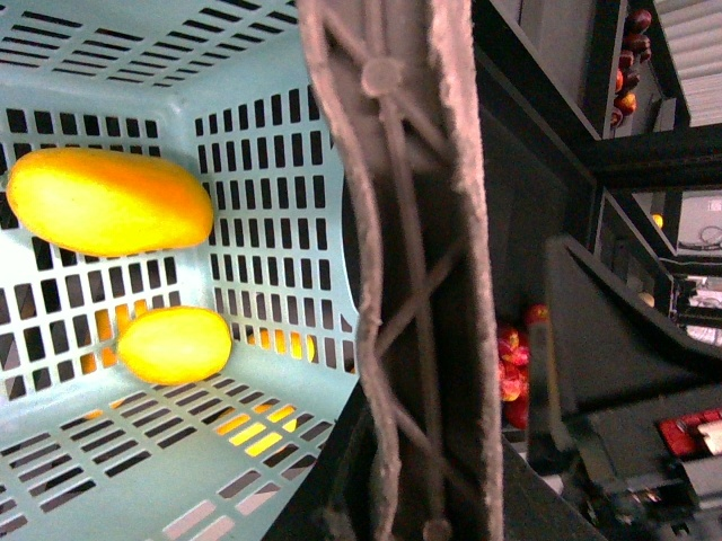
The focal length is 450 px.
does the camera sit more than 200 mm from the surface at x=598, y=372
no

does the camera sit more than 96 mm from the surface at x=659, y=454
yes

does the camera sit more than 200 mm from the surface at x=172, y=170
yes

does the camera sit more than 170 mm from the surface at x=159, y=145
yes

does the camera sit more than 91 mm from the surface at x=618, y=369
yes

